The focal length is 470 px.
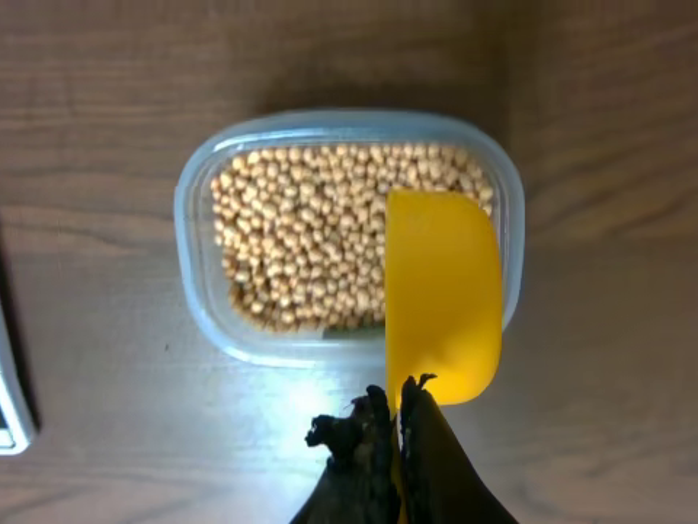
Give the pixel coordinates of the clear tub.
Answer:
(204,277)

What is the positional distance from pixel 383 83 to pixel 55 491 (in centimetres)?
37.2

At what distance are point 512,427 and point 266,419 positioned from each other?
0.171 metres

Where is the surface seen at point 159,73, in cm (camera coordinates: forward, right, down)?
(27.2, -10.6, -10.6)

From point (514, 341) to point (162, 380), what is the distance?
23.8cm

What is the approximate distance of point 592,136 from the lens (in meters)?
0.264

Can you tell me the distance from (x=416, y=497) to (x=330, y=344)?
0.180 m

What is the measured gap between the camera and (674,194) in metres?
0.269

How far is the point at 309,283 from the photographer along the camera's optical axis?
0.245 m

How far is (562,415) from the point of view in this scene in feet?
1.038

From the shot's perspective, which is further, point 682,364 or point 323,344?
point 682,364

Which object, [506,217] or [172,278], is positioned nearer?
[506,217]

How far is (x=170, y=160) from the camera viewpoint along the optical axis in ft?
0.936

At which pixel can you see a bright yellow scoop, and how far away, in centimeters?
[441,297], 11.0 centimeters

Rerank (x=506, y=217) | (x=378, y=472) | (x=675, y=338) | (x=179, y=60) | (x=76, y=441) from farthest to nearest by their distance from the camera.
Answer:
(x=76, y=441) → (x=675, y=338) → (x=179, y=60) → (x=506, y=217) → (x=378, y=472)

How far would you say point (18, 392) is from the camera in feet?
1.069

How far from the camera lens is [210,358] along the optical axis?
1.055ft

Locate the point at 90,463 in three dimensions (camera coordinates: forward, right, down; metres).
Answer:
(0.354, -0.186, 0.146)

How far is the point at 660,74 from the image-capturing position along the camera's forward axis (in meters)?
0.252
